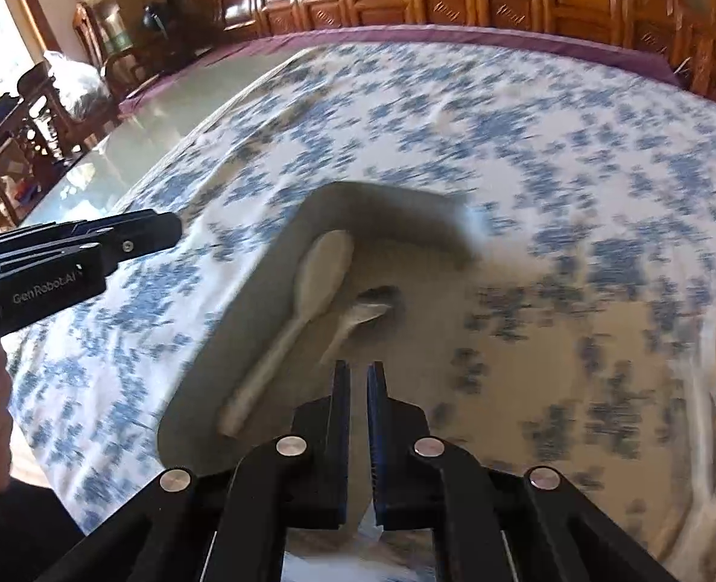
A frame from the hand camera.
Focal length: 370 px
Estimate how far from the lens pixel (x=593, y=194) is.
About 270 millimeters.
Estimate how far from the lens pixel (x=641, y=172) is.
About 276 millimeters.
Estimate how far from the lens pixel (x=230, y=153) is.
About 405 millimeters.
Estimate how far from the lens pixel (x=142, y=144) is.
About 536 millimeters.
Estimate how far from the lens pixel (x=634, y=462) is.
About 148 millimeters.
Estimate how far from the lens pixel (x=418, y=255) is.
About 259 millimeters.
